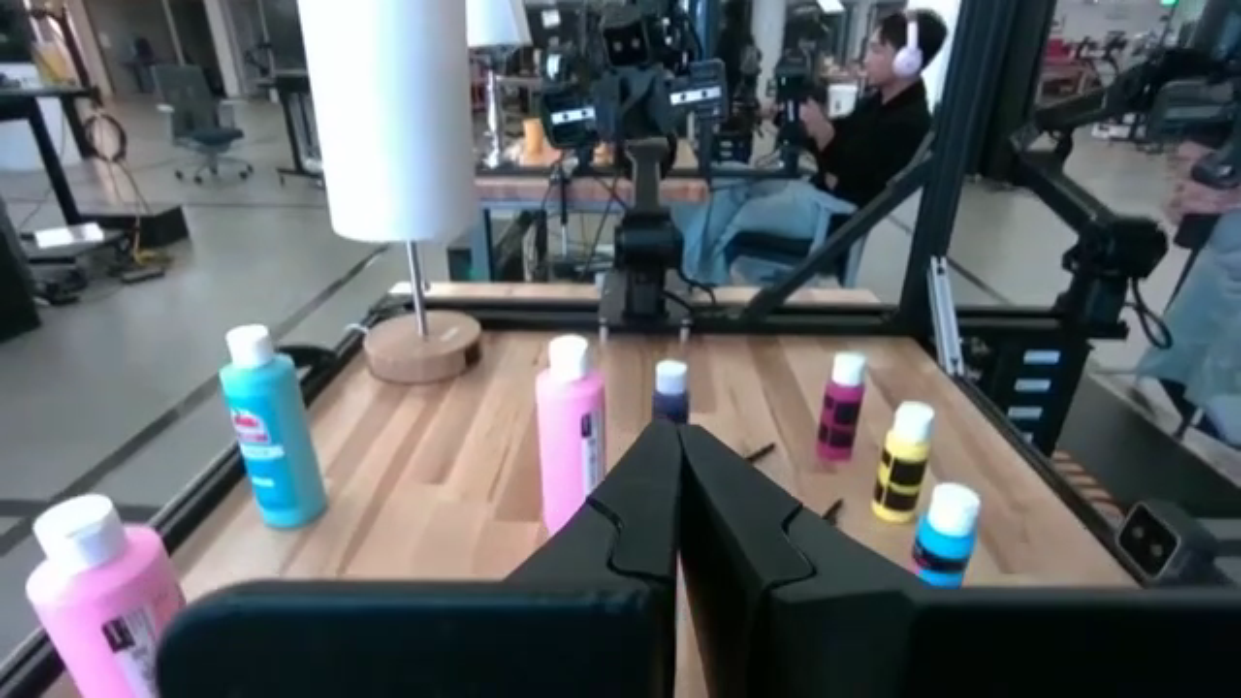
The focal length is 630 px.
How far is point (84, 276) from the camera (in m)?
3.372
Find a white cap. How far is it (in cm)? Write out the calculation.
Pixel: (80, 530)
Edges: (64, 501), (97, 567)
Span in pixels = √((97 − 64)² + (567 − 501)²) = 74 px
True span ≈ 3.3 cm
Distance from the camera = focal length × true span ÷ span in pixels = 630 × 3.3 ÷ 74 = 28.1 cm
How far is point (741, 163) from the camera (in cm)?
196.1
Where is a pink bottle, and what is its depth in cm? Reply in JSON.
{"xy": [105, 598], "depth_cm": 27.8}
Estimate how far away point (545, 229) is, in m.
2.941
